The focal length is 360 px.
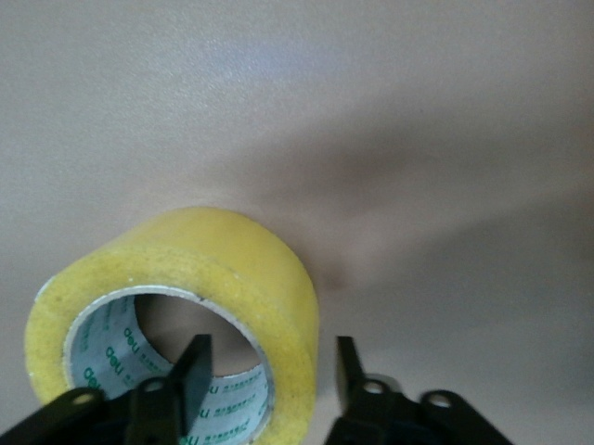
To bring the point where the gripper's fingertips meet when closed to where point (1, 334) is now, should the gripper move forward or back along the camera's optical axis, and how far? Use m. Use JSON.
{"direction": "forward", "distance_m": 0.035}

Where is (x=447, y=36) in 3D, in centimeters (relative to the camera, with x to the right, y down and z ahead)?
(5.6, -7.1, 13.4)

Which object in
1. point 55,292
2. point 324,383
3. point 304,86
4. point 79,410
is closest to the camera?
point 79,410

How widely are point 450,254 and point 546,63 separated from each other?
8.2 centimetres

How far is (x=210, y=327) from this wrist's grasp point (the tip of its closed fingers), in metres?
0.041

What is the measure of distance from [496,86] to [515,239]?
6.4cm

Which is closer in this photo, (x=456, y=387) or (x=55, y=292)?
(x=55, y=292)

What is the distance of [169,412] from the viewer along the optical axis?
10.1 cm

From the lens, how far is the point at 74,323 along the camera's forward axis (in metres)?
0.128

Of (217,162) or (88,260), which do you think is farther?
(217,162)

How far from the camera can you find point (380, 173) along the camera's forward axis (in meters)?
0.152

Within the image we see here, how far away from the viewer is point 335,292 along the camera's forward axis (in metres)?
0.171

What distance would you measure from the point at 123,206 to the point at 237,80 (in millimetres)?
80

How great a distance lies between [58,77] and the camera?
15.5cm

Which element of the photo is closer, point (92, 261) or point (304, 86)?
point (92, 261)

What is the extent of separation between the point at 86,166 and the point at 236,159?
7.1 centimetres

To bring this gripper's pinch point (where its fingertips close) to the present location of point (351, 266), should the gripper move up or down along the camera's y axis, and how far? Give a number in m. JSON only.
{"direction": "up", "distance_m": 0.040}

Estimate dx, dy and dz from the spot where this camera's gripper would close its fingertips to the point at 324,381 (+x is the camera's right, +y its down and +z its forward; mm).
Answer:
(24, 23, 25)

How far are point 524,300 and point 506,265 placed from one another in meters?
0.020

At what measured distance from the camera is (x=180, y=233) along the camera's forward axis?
13.1 centimetres

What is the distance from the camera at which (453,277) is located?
162 millimetres

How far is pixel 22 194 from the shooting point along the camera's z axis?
173 millimetres

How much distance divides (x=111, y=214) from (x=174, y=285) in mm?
74

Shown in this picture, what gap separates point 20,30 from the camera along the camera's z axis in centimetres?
15.0

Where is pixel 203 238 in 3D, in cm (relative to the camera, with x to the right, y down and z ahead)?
(-3.5, 0.5, 13.0)

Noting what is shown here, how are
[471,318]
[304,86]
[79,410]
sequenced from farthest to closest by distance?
[471,318] → [304,86] → [79,410]

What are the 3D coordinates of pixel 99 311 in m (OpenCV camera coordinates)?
(-0.082, 0.036, 0.146)
